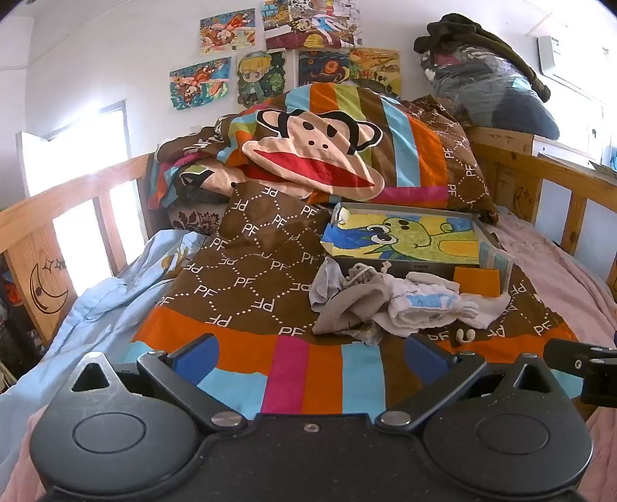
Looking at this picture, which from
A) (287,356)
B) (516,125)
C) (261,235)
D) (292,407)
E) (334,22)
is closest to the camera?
(292,407)

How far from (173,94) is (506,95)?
5.390 ft

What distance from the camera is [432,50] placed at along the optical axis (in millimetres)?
990

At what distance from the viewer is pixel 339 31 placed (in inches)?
43.38

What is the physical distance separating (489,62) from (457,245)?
96.8 centimetres

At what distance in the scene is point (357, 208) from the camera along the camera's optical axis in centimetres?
69.9

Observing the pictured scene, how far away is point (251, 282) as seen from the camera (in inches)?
18.79

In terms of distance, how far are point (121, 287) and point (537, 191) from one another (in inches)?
42.05

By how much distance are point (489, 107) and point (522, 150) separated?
0.33m

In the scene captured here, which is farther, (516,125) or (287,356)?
(516,125)

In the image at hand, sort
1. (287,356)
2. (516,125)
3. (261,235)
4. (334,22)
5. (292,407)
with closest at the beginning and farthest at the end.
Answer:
(292,407), (287,356), (261,235), (516,125), (334,22)

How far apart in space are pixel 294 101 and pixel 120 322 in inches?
31.46

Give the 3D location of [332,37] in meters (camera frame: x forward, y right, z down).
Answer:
(1.117, 0.101, -1.149)

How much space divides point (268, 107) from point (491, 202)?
2.295ft

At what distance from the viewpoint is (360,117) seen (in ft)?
2.43

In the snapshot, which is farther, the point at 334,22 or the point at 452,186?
the point at 334,22

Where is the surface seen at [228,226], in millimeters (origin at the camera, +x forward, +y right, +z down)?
(605, -182, -86)

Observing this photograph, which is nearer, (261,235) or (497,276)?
(497,276)

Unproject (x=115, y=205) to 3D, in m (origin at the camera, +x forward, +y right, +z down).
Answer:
(0.547, -0.456, -0.140)

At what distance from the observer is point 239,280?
0.48m

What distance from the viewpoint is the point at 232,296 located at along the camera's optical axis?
439 millimetres

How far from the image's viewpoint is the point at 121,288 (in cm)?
45.3

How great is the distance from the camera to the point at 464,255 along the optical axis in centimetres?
54.0
